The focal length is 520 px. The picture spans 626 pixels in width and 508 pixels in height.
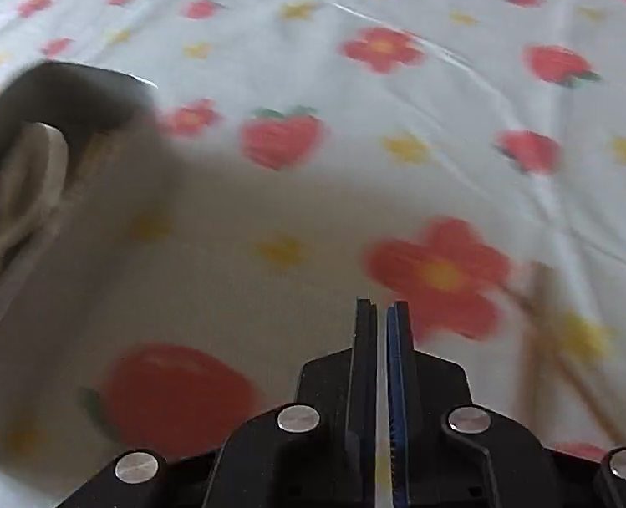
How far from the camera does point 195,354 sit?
224 mm

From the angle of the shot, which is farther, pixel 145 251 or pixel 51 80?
pixel 51 80

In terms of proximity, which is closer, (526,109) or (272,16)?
(526,109)

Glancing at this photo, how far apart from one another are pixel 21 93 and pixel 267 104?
0.162m

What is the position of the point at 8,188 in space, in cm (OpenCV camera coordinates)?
(-18.2, -3.3, 26.5)

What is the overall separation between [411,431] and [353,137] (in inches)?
8.94

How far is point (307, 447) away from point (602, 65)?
35.1 centimetres

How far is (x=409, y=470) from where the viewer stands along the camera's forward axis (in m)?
0.074

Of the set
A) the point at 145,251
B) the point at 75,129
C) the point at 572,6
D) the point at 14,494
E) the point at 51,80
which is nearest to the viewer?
the point at 14,494

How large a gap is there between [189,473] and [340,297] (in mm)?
160

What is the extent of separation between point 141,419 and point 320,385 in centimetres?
14.4

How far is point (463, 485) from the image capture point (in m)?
0.070

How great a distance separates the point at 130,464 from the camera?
7.2 cm

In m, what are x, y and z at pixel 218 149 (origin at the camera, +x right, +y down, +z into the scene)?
(-0.056, -0.059, 0.292)

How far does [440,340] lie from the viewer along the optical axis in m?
0.216

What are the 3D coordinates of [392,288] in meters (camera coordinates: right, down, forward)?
(0.036, 0.016, 0.233)

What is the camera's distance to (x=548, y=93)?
0.295 metres

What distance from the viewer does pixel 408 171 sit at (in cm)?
26.9

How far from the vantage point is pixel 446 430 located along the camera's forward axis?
78 millimetres

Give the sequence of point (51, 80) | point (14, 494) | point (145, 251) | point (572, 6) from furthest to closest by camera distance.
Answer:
point (572, 6)
point (51, 80)
point (145, 251)
point (14, 494)

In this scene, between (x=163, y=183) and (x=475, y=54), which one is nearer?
(x=163, y=183)

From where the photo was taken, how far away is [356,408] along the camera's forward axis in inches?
3.48

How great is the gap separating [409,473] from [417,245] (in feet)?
0.585
